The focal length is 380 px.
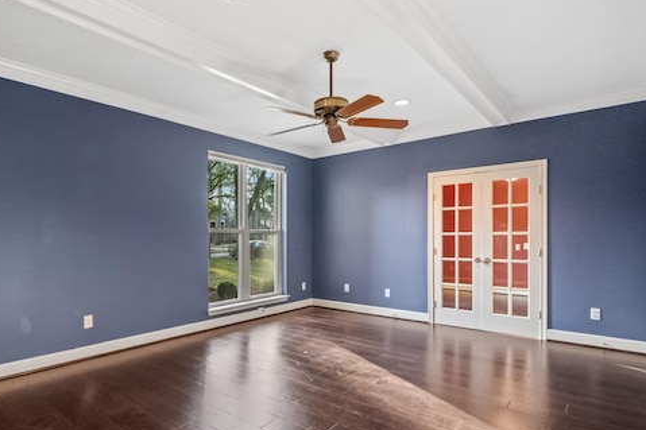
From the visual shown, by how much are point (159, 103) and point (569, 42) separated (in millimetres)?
3841

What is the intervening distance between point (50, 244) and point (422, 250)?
178 inches

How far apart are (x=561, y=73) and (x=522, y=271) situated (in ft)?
7.22

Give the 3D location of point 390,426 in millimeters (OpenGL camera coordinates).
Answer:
(416, -1345, -2375)

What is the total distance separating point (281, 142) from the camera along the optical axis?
19.2 feet

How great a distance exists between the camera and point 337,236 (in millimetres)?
6355

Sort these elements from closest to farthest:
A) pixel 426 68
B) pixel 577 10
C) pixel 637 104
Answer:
1. pixel 577 10
2. pixel 426 68
3. pixel 637 104

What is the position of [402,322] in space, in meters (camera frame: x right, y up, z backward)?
(1.08, -1.52, -5.36)

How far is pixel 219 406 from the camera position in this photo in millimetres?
2545

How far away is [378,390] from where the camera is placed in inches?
116

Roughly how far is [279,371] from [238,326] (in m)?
1.77

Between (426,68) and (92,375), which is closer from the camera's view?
(92,375)

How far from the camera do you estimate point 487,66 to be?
362cm

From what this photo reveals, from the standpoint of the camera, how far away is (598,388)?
3165 millimetres

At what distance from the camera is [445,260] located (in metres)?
5.32

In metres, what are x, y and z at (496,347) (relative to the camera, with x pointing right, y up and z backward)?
(1.86, -1.45, -4.27)

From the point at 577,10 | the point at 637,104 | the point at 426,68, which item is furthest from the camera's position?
the point at 637,104

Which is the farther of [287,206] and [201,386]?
[287,206]

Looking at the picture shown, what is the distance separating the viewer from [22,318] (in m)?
3.01

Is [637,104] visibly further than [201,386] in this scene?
Yes

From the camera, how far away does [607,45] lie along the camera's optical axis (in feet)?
11.0

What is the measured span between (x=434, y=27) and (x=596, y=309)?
357cm

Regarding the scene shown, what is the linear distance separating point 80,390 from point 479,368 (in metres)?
3.42
